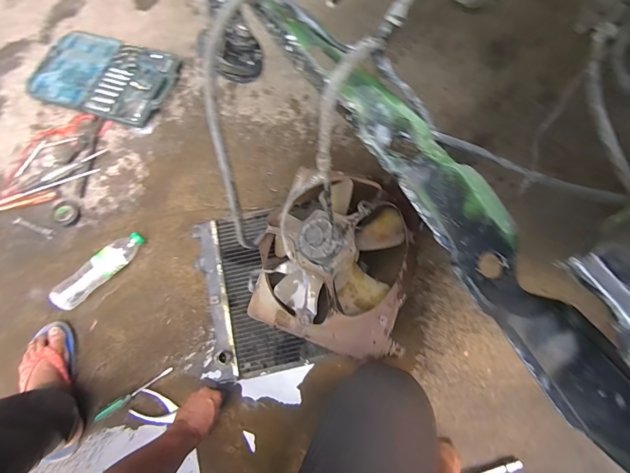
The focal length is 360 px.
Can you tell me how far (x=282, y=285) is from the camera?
65.7cm

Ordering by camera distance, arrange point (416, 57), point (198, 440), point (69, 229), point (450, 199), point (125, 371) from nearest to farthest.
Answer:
point (450, 199), point (198, 440), point (125, 371), point (69, 229), point (416, 57)

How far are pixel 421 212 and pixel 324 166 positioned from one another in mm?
130

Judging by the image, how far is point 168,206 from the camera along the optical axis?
870mm

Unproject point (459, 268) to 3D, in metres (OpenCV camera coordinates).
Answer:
(0.105, 0.024, 0.260)

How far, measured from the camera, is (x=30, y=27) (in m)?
1.071

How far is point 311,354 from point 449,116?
668 millimetres

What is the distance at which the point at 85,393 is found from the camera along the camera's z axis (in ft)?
2.503

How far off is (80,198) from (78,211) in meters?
0.037

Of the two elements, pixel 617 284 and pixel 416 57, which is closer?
pixel 617 284

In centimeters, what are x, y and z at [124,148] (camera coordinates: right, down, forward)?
(-49.1, -22.7, 92.5)

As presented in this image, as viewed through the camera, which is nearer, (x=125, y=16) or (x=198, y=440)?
(x=198, y=440)

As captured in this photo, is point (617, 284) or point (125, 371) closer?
point (617, 284)

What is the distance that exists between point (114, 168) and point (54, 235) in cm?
21.2

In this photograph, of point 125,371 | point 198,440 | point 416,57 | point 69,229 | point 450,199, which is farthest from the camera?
point 416,57

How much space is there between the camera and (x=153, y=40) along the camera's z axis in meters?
1.052

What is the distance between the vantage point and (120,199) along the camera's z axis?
884 mm

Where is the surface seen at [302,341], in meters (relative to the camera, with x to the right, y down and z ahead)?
(-0.026, 0.216, 0.735)

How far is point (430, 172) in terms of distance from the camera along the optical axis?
0.288 m

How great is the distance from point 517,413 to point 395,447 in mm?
397

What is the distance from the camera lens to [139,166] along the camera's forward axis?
0.915m

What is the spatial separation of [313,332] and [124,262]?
0.492 m

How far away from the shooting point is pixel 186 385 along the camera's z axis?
0.756 meters
